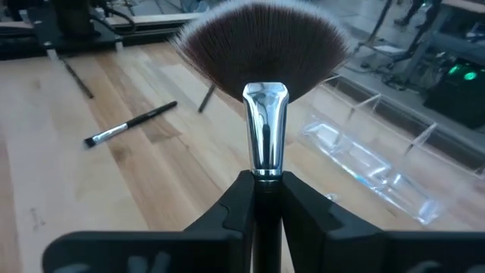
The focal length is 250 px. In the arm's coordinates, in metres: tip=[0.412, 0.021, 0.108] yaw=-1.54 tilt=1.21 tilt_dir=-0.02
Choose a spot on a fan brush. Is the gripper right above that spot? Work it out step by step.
Fan brush: at (264, 56)
Where the gripper would land: (267, 179)
Error right in the picture ~ -0.010 m
Error up in the picture ~ 0.020 m
Picture right, in the arm's axes = (cos(yaw), sin(yaw)) = (cos(-1.54), sin(-1.54)) = (0.031, -1.000)
Picture up, in the arm's axes = (-sin(yaw), cos(yaw)) = (1.000, 0.031)
Move = error right * picture right + error up * picture up = -0.010 * (0.031, -1.000) + 0.020 * (1.000, 0.031) = (0.020, 0.011) m
Target = tip + move = (0.412, 0.021) + (0.020, 0.011) = (0.432, 0.032) m
Length of the move = sqrt(0.020**2 + 0.011**2) = 0.023 m
Lined up (within 0.02 m)? 0.023 >= 0.02, so no
